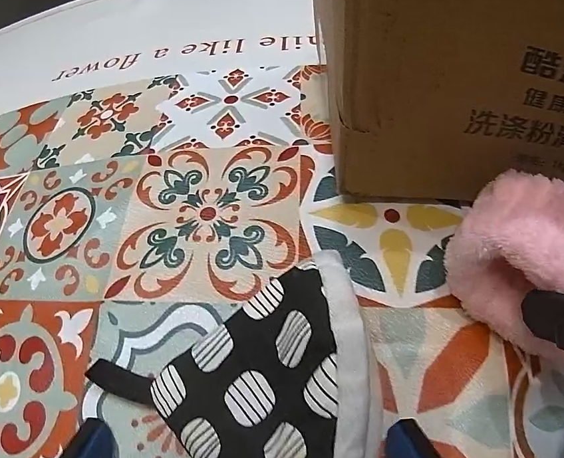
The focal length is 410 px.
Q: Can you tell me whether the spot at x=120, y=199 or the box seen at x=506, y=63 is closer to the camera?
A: Going with the box seen at x=506, y=63.
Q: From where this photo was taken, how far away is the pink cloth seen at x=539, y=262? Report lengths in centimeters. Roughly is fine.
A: Roughly 12 centimeters.
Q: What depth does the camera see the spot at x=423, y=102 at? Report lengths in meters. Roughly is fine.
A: It's about 0.15 meters away.
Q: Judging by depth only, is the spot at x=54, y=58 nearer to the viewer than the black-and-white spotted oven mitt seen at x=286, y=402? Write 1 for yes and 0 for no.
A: 0
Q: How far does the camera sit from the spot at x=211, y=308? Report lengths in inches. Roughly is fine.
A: Depth: 7 inches.
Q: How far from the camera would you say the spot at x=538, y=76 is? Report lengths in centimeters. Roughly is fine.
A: About 13 centimeters from the camera.
